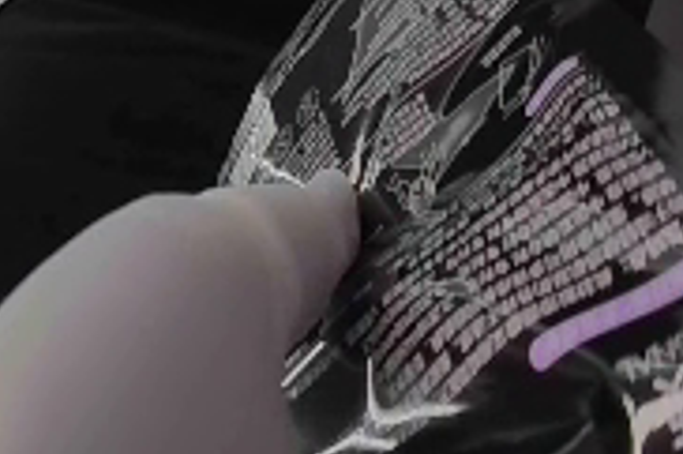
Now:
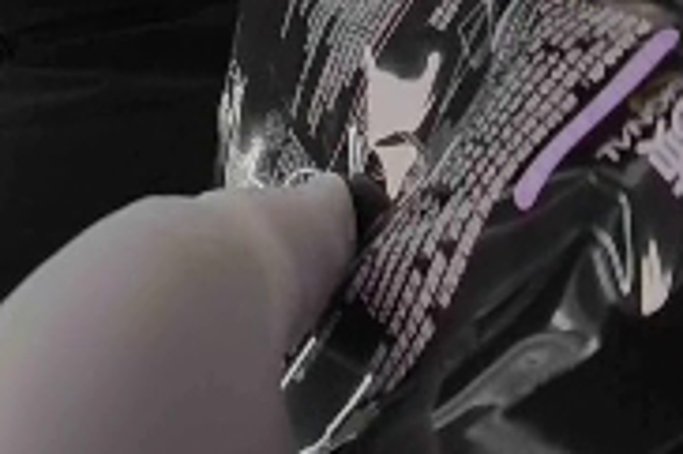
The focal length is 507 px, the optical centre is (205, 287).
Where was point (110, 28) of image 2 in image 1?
out of view
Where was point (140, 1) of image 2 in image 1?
out of view
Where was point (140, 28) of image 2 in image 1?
out of view
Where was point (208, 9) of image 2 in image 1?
out of view
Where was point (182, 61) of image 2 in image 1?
[206, 14]
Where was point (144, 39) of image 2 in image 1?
out of view
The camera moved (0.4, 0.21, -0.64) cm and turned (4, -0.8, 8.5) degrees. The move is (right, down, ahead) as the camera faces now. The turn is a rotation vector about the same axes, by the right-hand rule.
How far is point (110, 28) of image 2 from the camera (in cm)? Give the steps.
In image 1: out of view, so can't triangulate
Estimated depth ≈ 144.8 cm
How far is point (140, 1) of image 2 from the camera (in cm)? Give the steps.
In image 1: out of view, so can't triangulate
Estimated depth ≈ 137.4 cm
